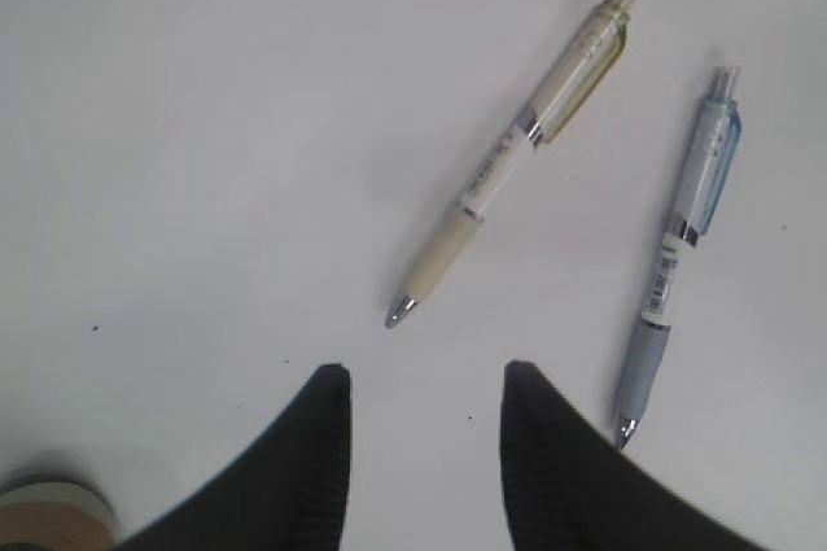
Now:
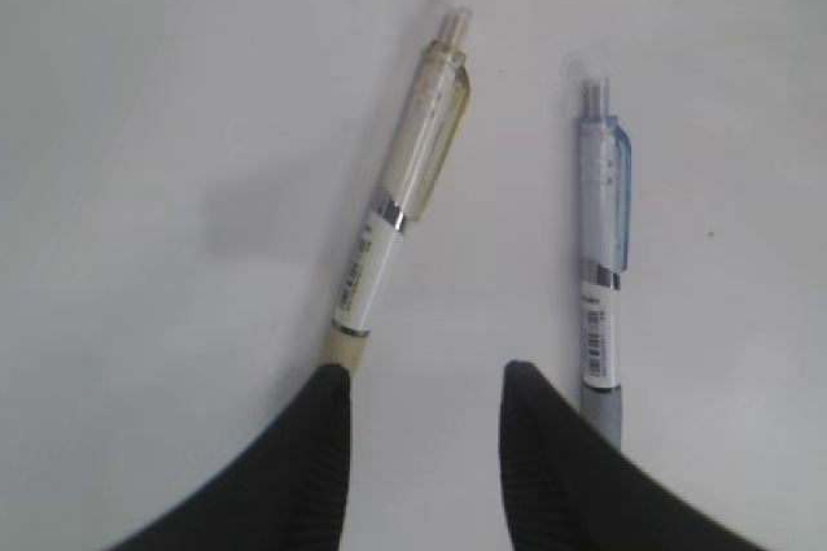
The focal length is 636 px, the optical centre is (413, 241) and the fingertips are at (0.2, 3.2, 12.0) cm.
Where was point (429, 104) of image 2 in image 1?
[590, 48]
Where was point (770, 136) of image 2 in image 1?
out of view
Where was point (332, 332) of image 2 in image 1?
[456, 210]
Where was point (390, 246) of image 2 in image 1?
[523, 155]
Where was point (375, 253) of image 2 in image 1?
[509, 157]
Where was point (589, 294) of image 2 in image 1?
[668, 244]
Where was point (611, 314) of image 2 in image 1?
[681, 266]
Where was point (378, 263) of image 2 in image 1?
[508, 166]
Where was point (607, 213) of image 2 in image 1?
[706, 179]
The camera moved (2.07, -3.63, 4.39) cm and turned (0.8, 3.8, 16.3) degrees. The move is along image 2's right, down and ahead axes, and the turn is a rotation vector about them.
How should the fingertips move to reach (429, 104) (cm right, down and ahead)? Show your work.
Same point in image 1: (590, 48)
Lens distortion: small
With the camera's turn undone = (590, 48) rotated by (-0.8, -3.8, -16.3) degrees = (487, 25)
Disparity in y = 25 - 104 = -79 px
Pixels from centre = 25 - 241 = -216 px
Depth = (focal length * move down - pixels from centre * move ahead) / disparity = (636 * (-3.63) - (-216) * 4.39) / (-79) = (-2308.68 - (-948.24)) / (-79) = -1360.44 / (-79) = 17.2 cm
Right of the camera = (x - centre x) * depth / focal length = (429 - 413) * 17.2 / 636 = 0.4 cm
Down from the camera = (y - centre y) * depth / focal length = (104 - 241) * 17.2 / 636 = -3.7 cm
Offset = (right, down, depth) - fingertips = (0.4, -3.7, 17.2) - (0.2, 3.2, 12.0) = (0.2, -6.9, 5.2) cm
Would the fingertips close on that exact spot? no
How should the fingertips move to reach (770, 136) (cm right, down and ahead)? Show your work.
Same point in image 1: out of view, so can't triangulate
Estimated depth: about 20.0 cm
Right of the camera = (x - centre x) * depth / focal length = (770 - 413) * 20.0 / 636 = 11.2 cm
Down from the camera = (y - centre y) * depth / focal length = (136 - 241) * 20.0 / 636 = -3.3 cm
Offset = (right, down, depth) - fingertips = (11.2, -3.3, 20.0) - (0.2, 3.2, 12.0) = (11.0, -6.5, 8.0) cm
Would the fingertips close on that exact spot? no
